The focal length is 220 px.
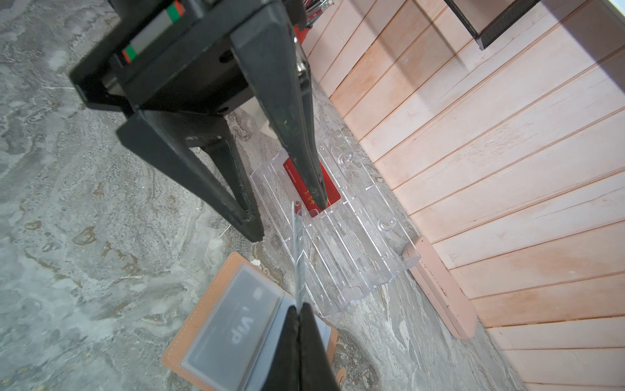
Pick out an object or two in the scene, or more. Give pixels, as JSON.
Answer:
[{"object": "clear rack", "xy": [355, 253]}, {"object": "teal credit card", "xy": [296, 250]}]

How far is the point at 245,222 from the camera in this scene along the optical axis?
122 mm

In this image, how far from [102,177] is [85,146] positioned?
0.04 m

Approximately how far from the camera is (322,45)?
564 millimetres

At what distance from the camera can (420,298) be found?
0.39 meters

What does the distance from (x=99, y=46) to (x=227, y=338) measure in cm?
21.8

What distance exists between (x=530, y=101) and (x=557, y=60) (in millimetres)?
56

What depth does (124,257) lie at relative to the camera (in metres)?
0.20

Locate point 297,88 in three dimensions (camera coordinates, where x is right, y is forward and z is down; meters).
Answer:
(-0.001, 0.085, -0.038)

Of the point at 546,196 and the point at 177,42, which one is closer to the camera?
the point at 177,42

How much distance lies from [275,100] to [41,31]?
0.36 meters

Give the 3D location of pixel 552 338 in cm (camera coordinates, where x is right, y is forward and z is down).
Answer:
(49.4, 42.7, 26.5)

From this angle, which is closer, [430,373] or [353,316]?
[353,316]

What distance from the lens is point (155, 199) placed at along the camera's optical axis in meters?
0.23

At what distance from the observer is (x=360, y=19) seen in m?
0.49

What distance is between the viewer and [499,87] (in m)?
0.38

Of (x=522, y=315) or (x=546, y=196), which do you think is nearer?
(x=546, y=196)

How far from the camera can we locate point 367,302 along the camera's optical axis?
12.73 inches
